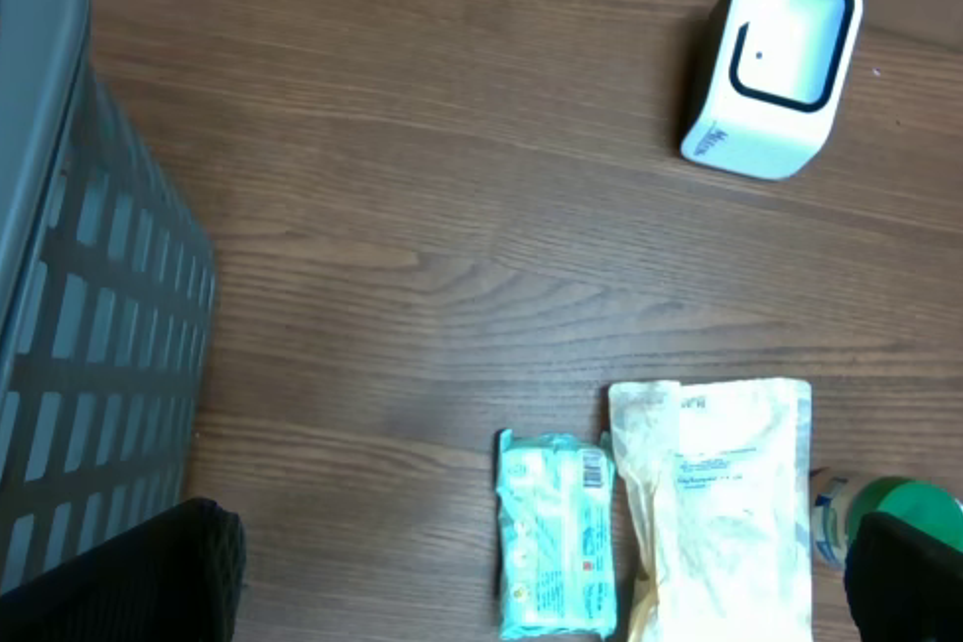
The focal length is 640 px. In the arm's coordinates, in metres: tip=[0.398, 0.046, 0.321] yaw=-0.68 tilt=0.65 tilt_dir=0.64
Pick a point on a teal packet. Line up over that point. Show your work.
Teal packet: pixel (558, 471)
Spot straight below the gripper: (443, 448)
Offset right in the image ~ 0.071 m
Offset up in the image ~ -0.013 m
Image right, in the arm's axes = (cos(yaw), sin(yaw)) = (cos(-0.68), sin(-0.68)) = (0.778, -0.629)
Image up, in the arm's axes = (-sin(yaw), cos(yaw)) = (0.629, 0.778)
Move = offset right * image right + offset up * image up = 0.071 * (0.778, -0.629) + (-0.013) * (0.629, 0.778) = (0.047, -0.055) m
New position = tip + move = (0.398, 0.046) + (0.047, -0.055) = (0.445, -0.009) m
Length of the move = sqrt(0.047**2 + (-0.055)**2) = 0.072 m
Lined up before the move (within 0.02 m)? 0.072 >= 0.02, so no
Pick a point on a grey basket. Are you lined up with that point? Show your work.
Grey basket: pixel (62, 255)
Spot straight below the gripper: (443, 448)
Offset right in the image ~ -0.123 m
Offset up in the image ~ 0.064 m
Image right, in the arm's axes = (cos(yaw), sin(yaw)) = (cos(-0.68), sin(-0.68)) = (0.778, -0.629)
Image up, in the arm's axes = (-sin(yaw), cos(yaw)) = (0.629, 0.778)
Move = offset right * image right + offset up * image up = -0.123 * (0.778, -0.629) + 0.064 * (0.629, 0.778) = (-0.055, 0.127) m
New position = tip + move = (0.398, 0.046) + (-0.055, 0.127) = (0.343, 0.173) m
Length of the move = sqrt((-0.055)**2 + 0.127**2) = 0.138 m
Lined up (within 0.02 m)? 0.138 >= 0.02, so no
